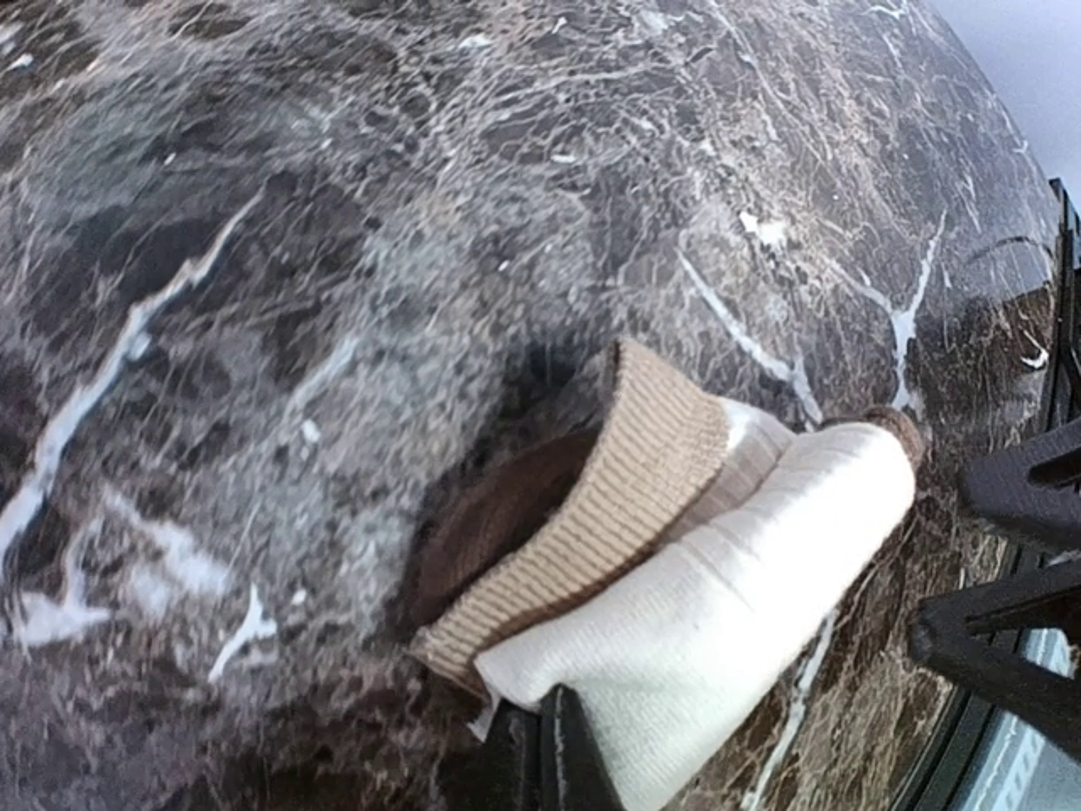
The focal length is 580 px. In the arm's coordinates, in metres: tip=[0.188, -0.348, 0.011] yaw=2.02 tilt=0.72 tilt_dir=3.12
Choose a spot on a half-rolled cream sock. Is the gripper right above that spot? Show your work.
Half-rolled cream sock: pixel (669, 658)
Spot straight below the gripper: (517, 695)
Error right in the picture ≈ 0.015 m
Error up in the picture ≈ 0.011 m
Picture right, in the arm's axes = (cos(yaw), sin(yaw)) = (cos(2.02), sin(2.02)) = (-0.434, 0.901)
Picture up, in the arm's axes = (-sin(yaw), cos(yaw)) = (-0.901, -0.434)
Move = error right × picture right + error up × picture up = 0.015 × (-0.434, 0.901) + 0.011 × (-0.901, -0.434) = (-0.016, 0.009) m
Goal = tip + move = (0.188, -0.348) + (-0.016, 0.009) = (0.172, -0.339) m
Distance to move = √((-0.016)² + 0.009²) = 0.018 m
Lined up (within 0.02 m)? 0.018 < 0.02, so yes
